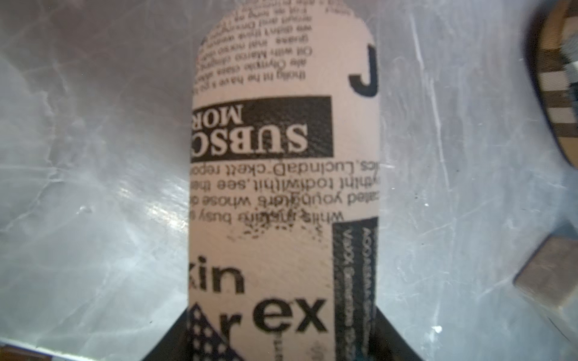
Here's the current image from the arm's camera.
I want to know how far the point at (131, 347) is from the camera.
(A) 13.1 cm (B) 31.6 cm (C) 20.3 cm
(A)
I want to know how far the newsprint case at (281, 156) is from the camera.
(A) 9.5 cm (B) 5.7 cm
(B)
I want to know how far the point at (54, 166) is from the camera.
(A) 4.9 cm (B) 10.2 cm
(B)
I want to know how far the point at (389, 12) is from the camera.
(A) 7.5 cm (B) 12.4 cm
(B)
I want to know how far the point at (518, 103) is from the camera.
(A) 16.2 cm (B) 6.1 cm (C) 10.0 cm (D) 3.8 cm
(A)
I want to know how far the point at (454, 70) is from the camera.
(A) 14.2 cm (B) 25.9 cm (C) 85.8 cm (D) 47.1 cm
(A)
